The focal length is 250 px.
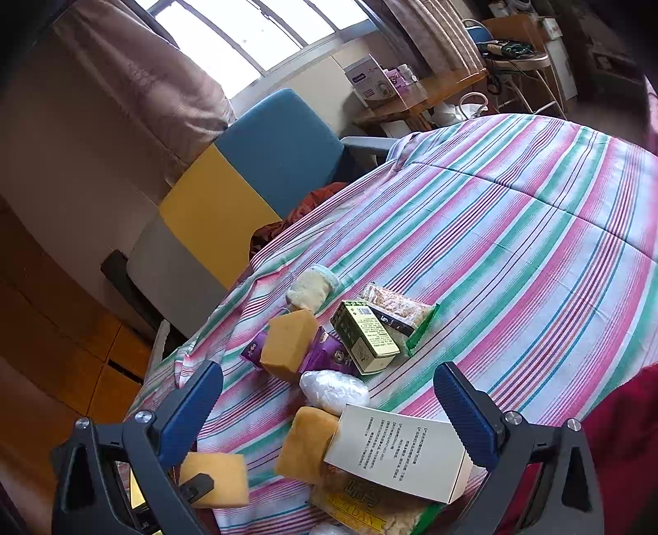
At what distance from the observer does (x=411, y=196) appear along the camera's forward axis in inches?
15.08

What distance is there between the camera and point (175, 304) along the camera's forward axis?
1.038m

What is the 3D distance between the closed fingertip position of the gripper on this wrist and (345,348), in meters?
0.121

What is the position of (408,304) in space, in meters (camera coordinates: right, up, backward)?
(0.081, -0.017, -0.245)

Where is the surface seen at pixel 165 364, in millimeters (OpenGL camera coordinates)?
(-462, -217, -592)

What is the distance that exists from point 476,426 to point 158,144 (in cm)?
128.7

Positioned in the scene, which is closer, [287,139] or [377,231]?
[377,231]

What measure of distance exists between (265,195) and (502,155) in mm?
806

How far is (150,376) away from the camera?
1.975 feet

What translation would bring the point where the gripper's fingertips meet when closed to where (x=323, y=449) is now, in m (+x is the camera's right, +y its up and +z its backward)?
(-0.004, -0.082, -0.030)

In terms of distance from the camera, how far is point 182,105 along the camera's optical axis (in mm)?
695

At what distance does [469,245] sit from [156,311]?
137.8cm

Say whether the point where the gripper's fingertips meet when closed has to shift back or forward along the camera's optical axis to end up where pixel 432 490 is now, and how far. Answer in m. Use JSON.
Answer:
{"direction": "back", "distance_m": 0.030}

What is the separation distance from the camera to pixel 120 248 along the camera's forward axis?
1.050 meters

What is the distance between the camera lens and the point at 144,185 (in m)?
0.961

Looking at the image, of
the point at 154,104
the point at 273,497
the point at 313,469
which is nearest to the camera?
the point at 313,469

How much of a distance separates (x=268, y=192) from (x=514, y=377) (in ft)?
3.081

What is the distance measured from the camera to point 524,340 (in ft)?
0.524

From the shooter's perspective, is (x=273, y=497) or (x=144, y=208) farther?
(x=144, y=208)

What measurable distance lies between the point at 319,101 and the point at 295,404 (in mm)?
1299

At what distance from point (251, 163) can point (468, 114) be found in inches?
33.57

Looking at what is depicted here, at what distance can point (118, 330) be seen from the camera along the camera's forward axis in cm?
118.0

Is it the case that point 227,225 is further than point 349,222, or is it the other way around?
point 227,225

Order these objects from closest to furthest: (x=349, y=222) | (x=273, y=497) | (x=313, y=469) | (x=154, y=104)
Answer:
(x=313, y=469) → (x=273, y=497) → (x=349, y=222) → (x=154, y=104)

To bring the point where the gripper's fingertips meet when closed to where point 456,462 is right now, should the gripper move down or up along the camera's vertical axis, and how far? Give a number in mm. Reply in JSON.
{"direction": "down", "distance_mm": 62}

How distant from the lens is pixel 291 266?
47.7 centimetres

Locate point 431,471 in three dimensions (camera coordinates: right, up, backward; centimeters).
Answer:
(6.0, -10.5, -10.8)
